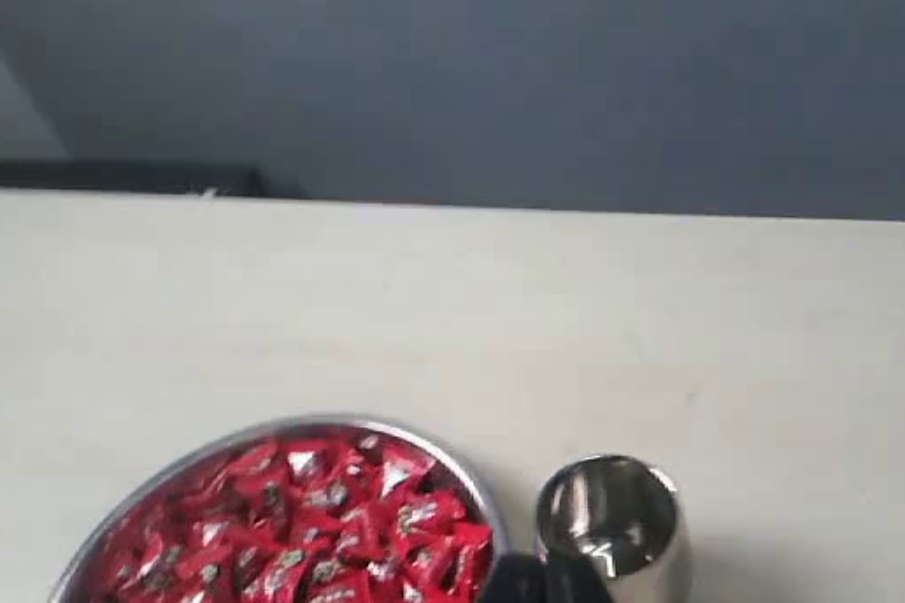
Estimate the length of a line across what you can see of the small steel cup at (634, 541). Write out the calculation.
Real span: about 8.1 cm
Opposite edges: (553, 475), (689, 585)
Span in pixels = sqrt((689 - 553)^2 + (585 - 475)^2) = 175 px
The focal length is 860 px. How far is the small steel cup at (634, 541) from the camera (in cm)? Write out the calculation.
Depth = focal length * real span / span in pixels = 860 * 8.1 / 175 = 39.8 cm
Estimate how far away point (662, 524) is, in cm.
38.6
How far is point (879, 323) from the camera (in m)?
0.542
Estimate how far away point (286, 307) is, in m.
0.627
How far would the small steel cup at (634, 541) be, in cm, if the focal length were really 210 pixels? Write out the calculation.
Depth = focal length * real span / span in pixels = 210 * 8.1 / 175 = 9.7 cm
